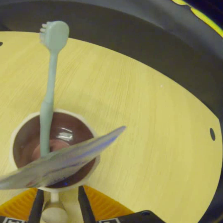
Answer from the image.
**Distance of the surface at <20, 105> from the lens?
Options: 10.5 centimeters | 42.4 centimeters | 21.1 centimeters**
21.1 centimeters

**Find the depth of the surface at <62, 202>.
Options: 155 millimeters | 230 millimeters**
155 millimeters

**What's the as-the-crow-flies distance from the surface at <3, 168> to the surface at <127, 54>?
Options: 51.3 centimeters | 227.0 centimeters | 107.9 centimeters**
51.3 centimeters

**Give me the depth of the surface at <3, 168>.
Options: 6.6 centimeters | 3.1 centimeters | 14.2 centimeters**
14.2 centimeters

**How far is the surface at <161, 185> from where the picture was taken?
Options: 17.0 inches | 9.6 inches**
9.6 inches

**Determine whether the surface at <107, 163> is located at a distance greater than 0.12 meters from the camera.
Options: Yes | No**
Yes

